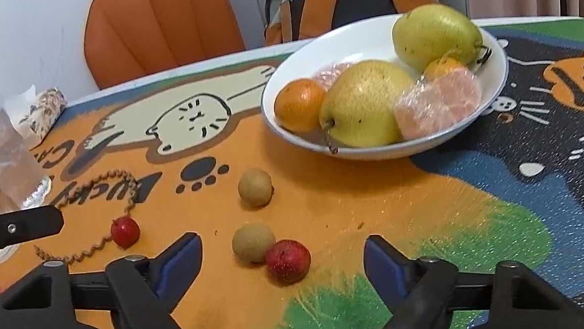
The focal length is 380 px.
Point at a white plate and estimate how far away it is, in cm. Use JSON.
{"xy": [367, 39], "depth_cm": 35.9}
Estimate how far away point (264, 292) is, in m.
0.22
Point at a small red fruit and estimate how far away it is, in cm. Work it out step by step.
Location: (286, 259)
Edges: (265, 261), (310, 261)
Apparent size = 310 − 265 = 45 px
Actual size ≈ 2.6 cm
Distance = focal length × actual size ÷ apparent size = 380 × 2.6 ÷ 45 = 22.0 cm
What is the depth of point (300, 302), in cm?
20.3
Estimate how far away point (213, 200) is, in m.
0.30
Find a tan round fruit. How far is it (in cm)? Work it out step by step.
Location: (252, 239)
Edges: (241, 261), (263, 224)
Apparent size = √((263 − 241)² + (261 − 224)²) = 43 px
Actual size ≈ 2.8 cm
Distance = focal length × actual size ÷ apparent size = 380 × 2.8 ÷ 43 = 24.7 cm
